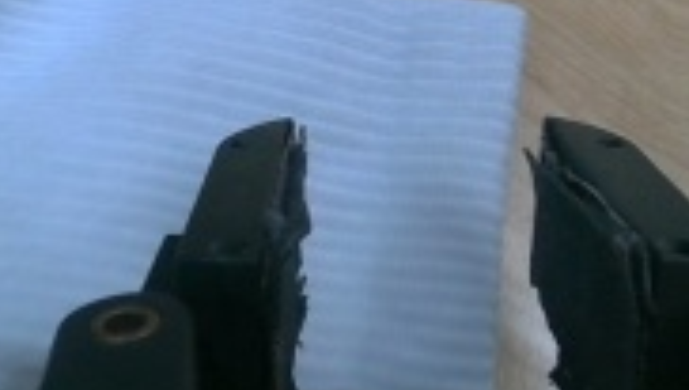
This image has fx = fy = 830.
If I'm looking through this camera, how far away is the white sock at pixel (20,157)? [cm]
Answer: Somewhere near 13.3 centimeters.
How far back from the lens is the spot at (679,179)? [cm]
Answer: 14.0 centimeters from the camera.
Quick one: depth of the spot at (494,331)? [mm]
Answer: The depth is 134 millimeters.
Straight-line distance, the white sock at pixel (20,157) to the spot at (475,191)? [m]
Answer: approx 0.075 meters
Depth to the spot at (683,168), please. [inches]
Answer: I'd say 5.5 inches.
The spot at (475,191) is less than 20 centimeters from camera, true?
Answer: Yes.
